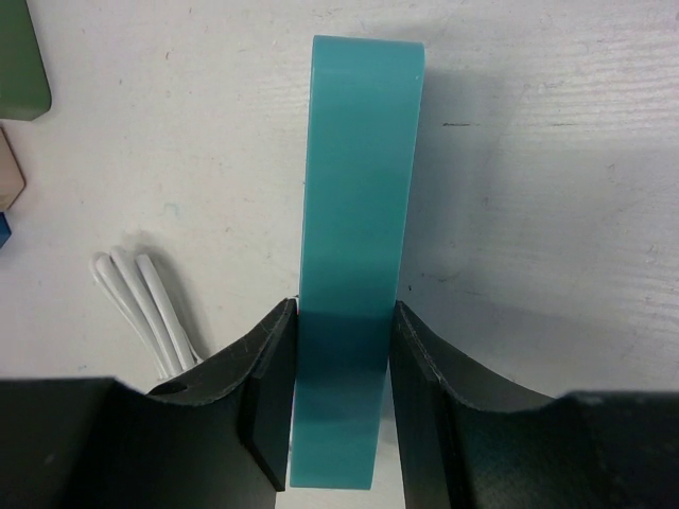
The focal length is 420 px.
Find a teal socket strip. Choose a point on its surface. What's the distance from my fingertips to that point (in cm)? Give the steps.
Where the fingertips would meet: at (344, 311), depth ≈ 14.9 cm
Teal socket strip: at (366, 82), depth ≈ 11.0 cm
Forward = object depth - fingertip depth = 11.0 - 14.9 = -3.9 cm
Right of the fingertips ≈ 0.6 cm
Down from the fingertips ≈ -6.5 cm
Distance = √(forward² + right² + down²) = √((-3.9)² + 0.6² + (-6.5)²) = 7.6 cm
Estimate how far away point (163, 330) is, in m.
0.265
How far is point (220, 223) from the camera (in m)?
0.222
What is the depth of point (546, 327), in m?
0.149
